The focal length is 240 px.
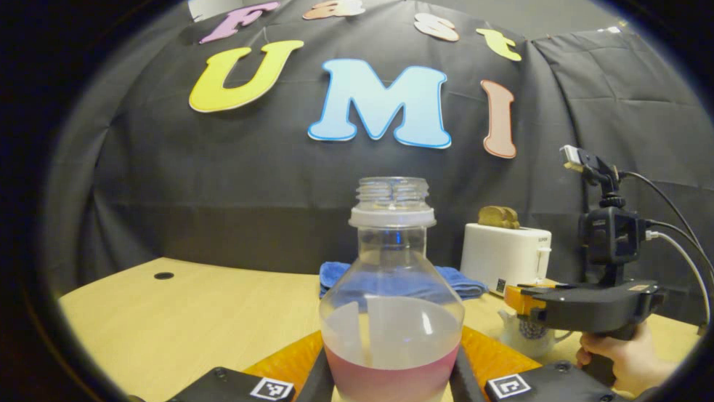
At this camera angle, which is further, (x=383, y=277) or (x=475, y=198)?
(x=475, y=198)

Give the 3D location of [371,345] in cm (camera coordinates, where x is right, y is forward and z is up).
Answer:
(0.4, 7.1, -6.1)

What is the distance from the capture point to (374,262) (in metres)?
0.09

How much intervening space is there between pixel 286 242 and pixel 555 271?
881mm

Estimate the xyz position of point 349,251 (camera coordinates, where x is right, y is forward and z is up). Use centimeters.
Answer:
(-2.1, 56.4, -14.0)

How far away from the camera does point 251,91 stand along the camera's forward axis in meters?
0.56

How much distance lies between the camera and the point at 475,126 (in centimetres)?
59.8

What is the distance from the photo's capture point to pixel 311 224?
55.9 cm

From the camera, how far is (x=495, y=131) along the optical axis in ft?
1.98

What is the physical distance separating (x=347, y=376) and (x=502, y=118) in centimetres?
82.2

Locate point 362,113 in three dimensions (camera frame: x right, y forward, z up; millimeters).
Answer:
(10, 577, 263)

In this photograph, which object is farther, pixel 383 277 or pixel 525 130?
pixel 525 130

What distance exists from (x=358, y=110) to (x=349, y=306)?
0.59 metres

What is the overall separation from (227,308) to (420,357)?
426 millimetres

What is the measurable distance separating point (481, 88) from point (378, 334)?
0.83m

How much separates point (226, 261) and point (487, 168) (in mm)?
802

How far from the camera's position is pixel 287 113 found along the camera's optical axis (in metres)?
0.57

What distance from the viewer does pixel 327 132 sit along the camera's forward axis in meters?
0.57

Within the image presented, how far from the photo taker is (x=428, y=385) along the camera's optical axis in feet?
0.22

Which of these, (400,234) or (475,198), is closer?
(400,234)

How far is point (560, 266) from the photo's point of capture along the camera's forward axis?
21.80 inches
